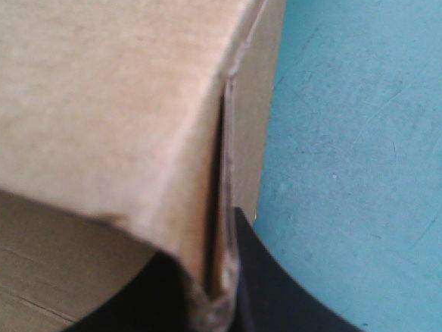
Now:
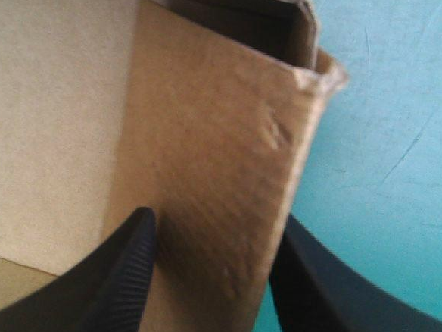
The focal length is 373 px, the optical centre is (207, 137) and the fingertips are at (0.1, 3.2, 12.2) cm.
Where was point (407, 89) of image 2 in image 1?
[424, 184]
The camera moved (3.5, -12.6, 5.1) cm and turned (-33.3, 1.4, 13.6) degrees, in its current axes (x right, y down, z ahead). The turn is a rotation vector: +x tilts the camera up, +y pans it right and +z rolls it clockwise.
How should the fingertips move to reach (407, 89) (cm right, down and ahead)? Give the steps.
Same point in image 1: (424, 184)
Lens distortion: small
Corrected for the turn = (424, 184) rotated by (33.3, -1.4, -13.6) degrees = (420, -106)
Disparity in y = -106 - 89 = -195 px
Pixels from centre = -106 - 137 = -243 px
Depth = (focal length × move down - pixels from centre × move ahead) / disparity = (373 × (-12.6) - (-243) × 5.1) / (-195) = (-4699.8 - (-1239.3)) / (-195) = -3460.5 / (-195) = 17.7 cm
Right of the camera = (x - centre x) × depth / focal length = (407 - 207) × 17.7 / 373 = 9.5 cm
Down from the camera = (y - centre y) × depth / focal length = (89 - 137) × 17.7 / 373 = -2.3 cm
Offset = (right, down, depth) - fingertips = (9.5, -2.3, 17.7) - (0.1, 3.2, 12.2) = (9.4, -5.5, 5.5) cm
Between the fingers? no
